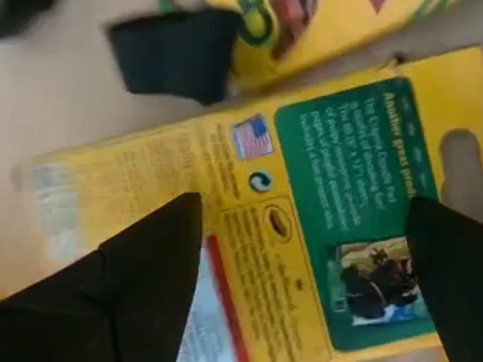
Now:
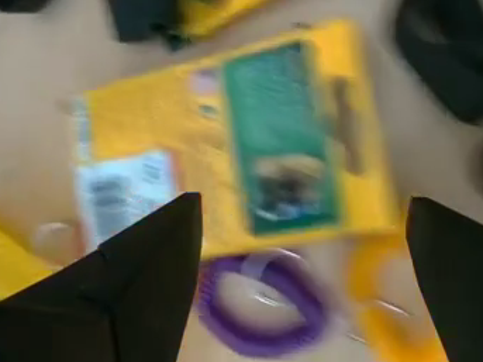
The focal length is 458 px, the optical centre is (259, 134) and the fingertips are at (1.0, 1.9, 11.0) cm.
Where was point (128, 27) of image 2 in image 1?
[142, 79]
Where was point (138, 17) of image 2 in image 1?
[162, 69]
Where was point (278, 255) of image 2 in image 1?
out of view
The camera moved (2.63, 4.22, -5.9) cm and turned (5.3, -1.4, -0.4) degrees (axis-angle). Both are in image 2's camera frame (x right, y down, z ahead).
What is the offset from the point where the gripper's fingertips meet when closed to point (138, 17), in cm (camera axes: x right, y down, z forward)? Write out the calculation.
Same point in image 1: (162, 69)
Lens distortion: small
Without the rotation = (162, 69) rotated by (-5.3, 1.4, 0.4) degrees = (175, 111)
Parallax in y = 111 - 17 = 94 px
Pixels from centre = 111 - 134 = -23 px
Depth = (focal length · move down - pixels from centre · move ahead) / parallax = (458 · 4.22 - (-23) · (-5.9)) / 94 = (1932.76 - 135.7) / 94 = 1797.06 / 94 = 19.1 cm
Right of the camera = (x - centre x) · depth / focal length = (138 - 259) · 19.1 / 458 = -5.0 cm
Down from the camera = (y - centre y) · depth / focal length = (17 - 134) · 19.1 / 458 = -4.9 cm
From the fingertips = (right, down, depth) - fingertips = (-5.0, -4.9, 19.1) - (1.0, 1.9, 11.0) = (-6.0, -6.8, 8.1) cm
If I closed now, would that point be between the fingertips? no
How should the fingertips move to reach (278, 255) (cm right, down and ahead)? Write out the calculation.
Same point in image 1: out of view, so can't triangulate
Estimated depth ≈ 18.4 cm
Right of the camera = (x - centre x) · depth / focal length = (278 - 259) · 18.4 / 458 = 0.8 cm
Down from the camera = (y - centre y) · depth / focal length = (255 - 134) · 18.4 / 458 = 4.9 cm
From the fingertips = (right, down, depth) - fingertips = (0.8, 4.9, 18.4) - (1.0, 1.9, 11.0) = (-0.2, 3.0, 7.4) cm
If I closed now, would that point be between the fingertips? no
